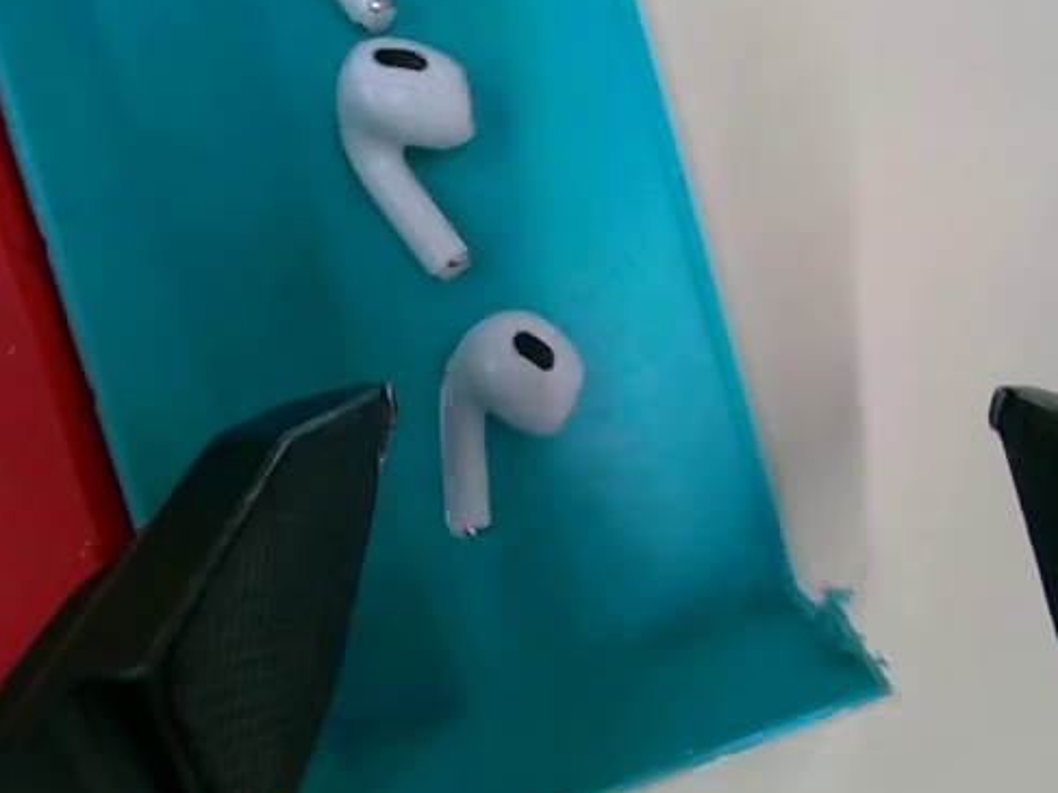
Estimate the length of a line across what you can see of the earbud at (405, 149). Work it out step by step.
Physical size ≈ 3.1 cm
Endpoints: (405, 42), (405, 240)
Size in pixels = 240 - 42 = 198 px
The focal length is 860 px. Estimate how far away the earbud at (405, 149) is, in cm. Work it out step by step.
Depth = focal length * physical size / size in pixels = 860 * 3.1 / 198 = 13.5 cm
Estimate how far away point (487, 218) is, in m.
0.140
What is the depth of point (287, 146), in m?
0.136
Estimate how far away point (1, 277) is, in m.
0.111
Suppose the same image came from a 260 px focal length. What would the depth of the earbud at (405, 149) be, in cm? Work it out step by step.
Depth = focal length * physical size / size in pixels = 260 * 3.1 / 198 = 4.1 cm
